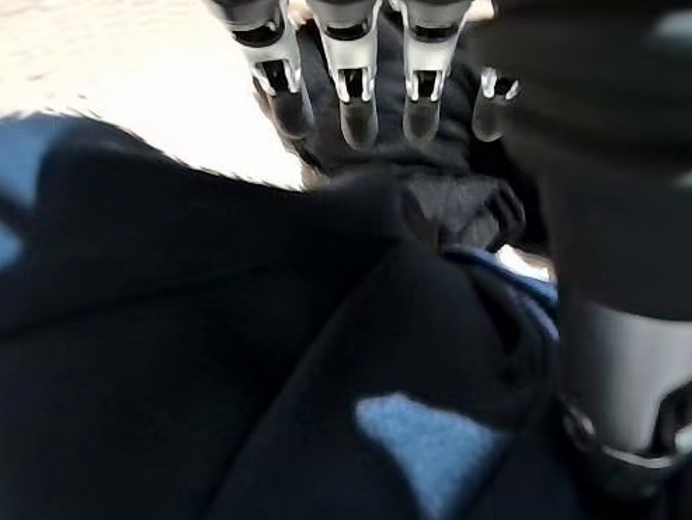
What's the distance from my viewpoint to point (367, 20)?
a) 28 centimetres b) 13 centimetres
b
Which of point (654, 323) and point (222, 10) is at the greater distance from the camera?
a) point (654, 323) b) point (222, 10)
b
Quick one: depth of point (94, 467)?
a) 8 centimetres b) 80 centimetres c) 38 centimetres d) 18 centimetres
a
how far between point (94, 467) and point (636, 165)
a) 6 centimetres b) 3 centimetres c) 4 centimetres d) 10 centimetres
d
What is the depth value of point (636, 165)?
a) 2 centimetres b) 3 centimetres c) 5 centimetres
c
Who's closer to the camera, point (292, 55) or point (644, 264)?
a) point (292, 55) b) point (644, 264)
b
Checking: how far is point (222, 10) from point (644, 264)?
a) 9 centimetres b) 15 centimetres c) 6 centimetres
a
